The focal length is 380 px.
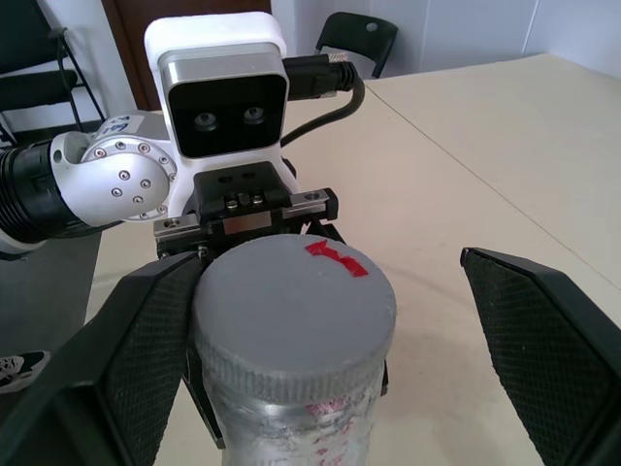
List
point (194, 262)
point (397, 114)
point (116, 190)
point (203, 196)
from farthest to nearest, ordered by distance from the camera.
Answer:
1. point (397, 114)
2. point (116, 190)
3. point (203, 196)
4. point (194, 262)

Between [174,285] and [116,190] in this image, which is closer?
[174,285]

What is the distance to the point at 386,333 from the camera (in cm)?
7.9

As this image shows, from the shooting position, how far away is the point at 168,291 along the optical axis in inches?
3.03

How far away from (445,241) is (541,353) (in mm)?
286

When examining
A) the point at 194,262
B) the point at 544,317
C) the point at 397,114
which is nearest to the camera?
the point at 544,317

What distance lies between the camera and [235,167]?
0.162 metres

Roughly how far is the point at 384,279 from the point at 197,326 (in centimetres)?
4.4

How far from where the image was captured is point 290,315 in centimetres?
8.3

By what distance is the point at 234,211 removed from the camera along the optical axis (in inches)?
5.63

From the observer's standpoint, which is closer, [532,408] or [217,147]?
[532,408]

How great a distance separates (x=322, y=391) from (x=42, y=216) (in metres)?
0.215

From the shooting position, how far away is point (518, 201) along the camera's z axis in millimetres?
390

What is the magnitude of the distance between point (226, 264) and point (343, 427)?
0.047m

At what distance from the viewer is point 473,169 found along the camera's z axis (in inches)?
17.39

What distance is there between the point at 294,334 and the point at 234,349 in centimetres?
1.2

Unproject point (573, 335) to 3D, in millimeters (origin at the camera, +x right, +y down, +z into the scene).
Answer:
(45, 18, 63)

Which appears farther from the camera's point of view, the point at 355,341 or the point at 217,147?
the point at 217,147

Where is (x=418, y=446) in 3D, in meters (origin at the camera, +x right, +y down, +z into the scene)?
(0.064, 0.123, 0.212)

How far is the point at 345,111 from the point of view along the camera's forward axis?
0.200 metres

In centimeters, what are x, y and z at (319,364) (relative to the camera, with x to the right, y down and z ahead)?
(0.3, 2.6, 7.3)

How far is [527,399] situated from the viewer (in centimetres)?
7.5

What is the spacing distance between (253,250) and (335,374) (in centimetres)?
4.0
